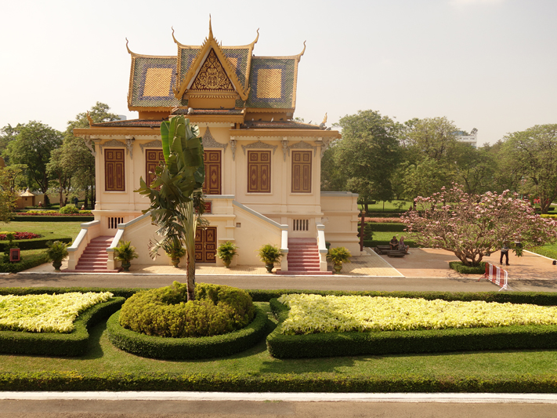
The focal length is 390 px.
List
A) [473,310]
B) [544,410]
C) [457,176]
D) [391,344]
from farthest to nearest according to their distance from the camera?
1. [457,176]
2. [473,310]
3. [391,344]
4. [544,410]

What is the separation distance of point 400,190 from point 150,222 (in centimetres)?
3464

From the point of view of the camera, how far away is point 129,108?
92.8ft

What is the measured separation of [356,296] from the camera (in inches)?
549

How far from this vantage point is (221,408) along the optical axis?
7882 mm

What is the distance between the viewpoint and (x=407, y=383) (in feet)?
27.9

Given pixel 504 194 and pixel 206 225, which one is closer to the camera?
pixel 206 225

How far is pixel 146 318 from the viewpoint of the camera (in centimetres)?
1066

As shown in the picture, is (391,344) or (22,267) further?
(22,267)

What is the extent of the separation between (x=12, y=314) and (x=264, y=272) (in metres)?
11.5

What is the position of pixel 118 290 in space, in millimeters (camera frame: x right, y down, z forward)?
(-5947, 3031, 14447)

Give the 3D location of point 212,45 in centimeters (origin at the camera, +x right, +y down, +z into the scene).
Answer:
(-435, -1076, 2565)

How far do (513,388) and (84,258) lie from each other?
2022 centimetres

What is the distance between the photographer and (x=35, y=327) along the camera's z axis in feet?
34.6

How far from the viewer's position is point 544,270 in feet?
71.9

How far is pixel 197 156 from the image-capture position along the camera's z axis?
11505mm

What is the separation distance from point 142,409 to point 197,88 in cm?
2243

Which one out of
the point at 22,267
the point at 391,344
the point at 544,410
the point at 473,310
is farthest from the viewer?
the point at 22,267

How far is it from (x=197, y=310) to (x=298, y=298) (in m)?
3.98

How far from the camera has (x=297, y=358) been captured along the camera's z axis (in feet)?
33.1

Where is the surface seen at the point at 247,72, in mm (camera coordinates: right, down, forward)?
(-2325, -10105, 28794)

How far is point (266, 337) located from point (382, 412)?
3.62 m

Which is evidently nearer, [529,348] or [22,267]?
[529,348]
